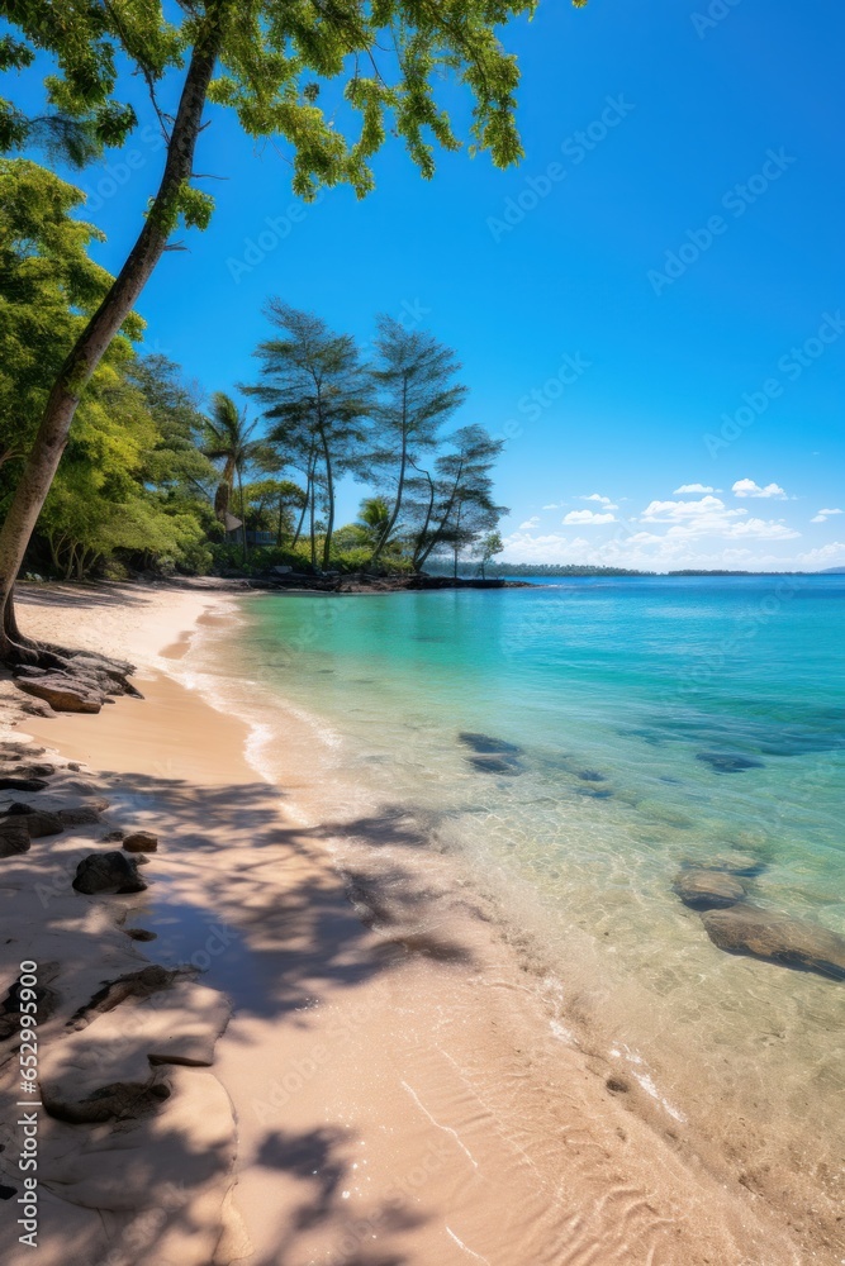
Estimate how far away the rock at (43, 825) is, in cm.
340.2
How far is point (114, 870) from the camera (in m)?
3.039
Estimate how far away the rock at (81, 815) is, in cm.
367.2
